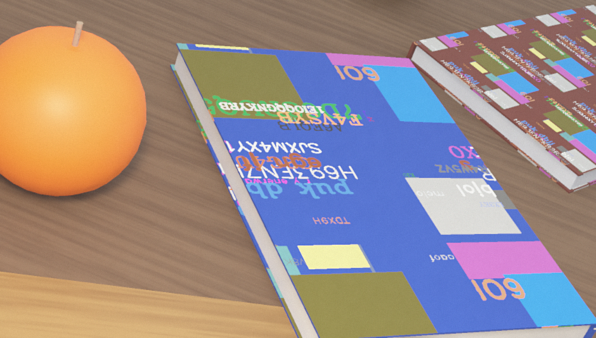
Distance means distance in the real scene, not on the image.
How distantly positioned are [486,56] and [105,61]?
28.3 centimetres

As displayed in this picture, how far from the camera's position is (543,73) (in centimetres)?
67.6

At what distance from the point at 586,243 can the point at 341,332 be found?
0.18 meters

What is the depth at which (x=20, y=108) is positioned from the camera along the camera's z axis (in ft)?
1.44

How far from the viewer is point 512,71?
26.23 inches

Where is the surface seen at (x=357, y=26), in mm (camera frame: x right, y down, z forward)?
(34, -82, 679)

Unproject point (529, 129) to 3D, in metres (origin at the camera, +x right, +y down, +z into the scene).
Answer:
(0.122, -0.021, 0.619)

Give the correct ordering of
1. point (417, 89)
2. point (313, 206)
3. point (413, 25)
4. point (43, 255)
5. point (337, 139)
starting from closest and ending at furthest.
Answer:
point (43, 255) → point (313, 206) → point (337, 139) → point (417, 89) → point (413, 25)

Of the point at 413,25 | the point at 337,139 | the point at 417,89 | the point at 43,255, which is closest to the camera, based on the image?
the point at 43,255

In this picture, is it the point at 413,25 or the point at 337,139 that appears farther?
the point at 413,25

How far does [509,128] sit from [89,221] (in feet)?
0.83

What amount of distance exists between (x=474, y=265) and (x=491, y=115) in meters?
0.15

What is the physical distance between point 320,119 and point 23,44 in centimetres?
16.0

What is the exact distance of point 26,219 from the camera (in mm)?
463

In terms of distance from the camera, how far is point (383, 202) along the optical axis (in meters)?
0.52

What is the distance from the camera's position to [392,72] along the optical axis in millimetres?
618

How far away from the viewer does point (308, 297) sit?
17.92 inches

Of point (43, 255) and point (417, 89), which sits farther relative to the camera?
point (417, 89)

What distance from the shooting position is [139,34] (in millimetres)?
599

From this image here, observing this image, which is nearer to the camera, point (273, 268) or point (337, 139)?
point (273, 268)

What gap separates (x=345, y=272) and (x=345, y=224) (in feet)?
0.10

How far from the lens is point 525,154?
0.62 metres

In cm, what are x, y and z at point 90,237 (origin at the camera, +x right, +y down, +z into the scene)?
(-8.2, 2.7, 46.6)
